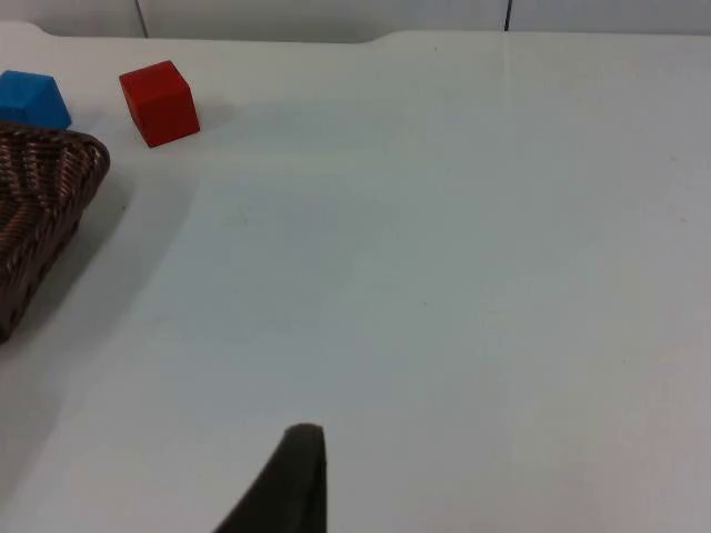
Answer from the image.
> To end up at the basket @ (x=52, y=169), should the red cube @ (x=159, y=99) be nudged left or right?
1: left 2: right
1
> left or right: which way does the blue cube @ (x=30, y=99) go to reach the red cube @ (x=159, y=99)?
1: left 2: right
2
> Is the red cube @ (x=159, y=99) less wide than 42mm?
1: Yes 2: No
2
